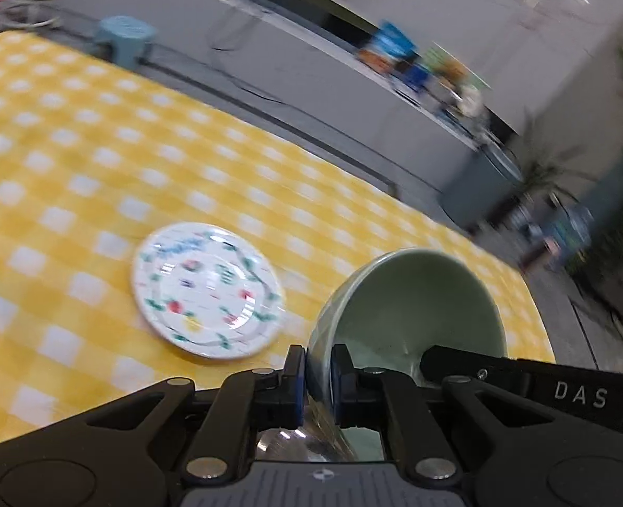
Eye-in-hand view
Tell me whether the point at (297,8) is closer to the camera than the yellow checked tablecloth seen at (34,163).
No
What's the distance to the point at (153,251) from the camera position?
It's about 34.3 cm away.
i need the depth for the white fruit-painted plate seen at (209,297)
It's about 35.0 cm away.
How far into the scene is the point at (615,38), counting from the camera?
The point at (615,38) sits about 142.4 cm away.
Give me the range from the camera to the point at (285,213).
49.4 cm from the camera.
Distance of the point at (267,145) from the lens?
Roughly 57.7 cm.
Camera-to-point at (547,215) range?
I'd say 233.1 cm.
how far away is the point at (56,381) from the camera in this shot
Somewhere near 23.1 cm.
